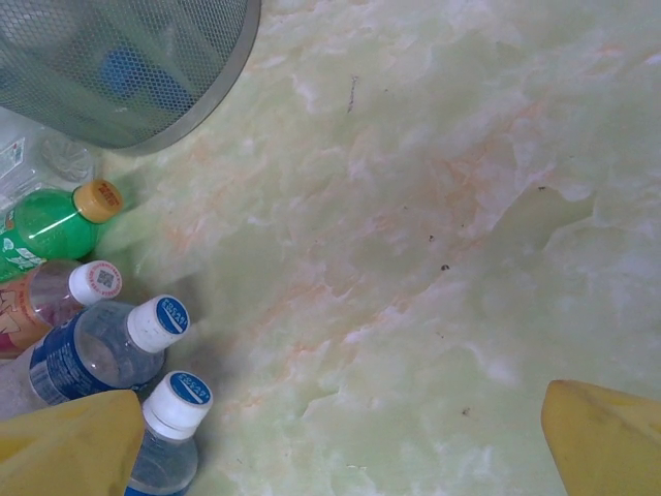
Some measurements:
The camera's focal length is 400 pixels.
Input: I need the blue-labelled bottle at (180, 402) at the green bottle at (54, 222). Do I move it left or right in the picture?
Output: left
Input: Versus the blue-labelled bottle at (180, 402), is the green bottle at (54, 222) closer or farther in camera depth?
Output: farther
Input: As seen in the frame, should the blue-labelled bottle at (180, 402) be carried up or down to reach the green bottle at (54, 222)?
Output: up
